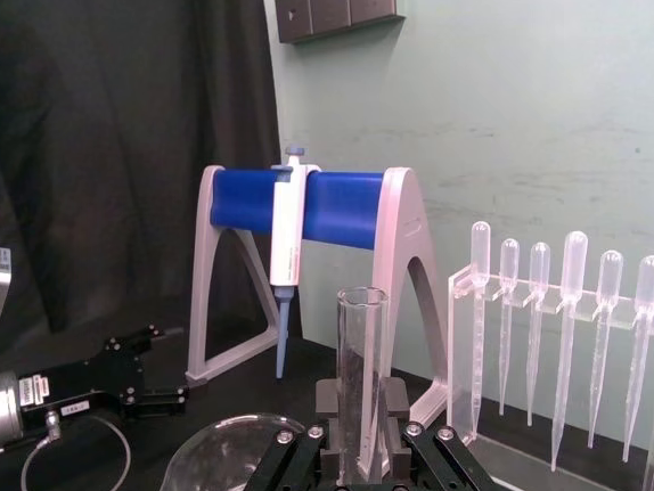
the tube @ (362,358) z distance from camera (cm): 14.0
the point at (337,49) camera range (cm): 85.1
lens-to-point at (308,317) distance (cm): 112.9
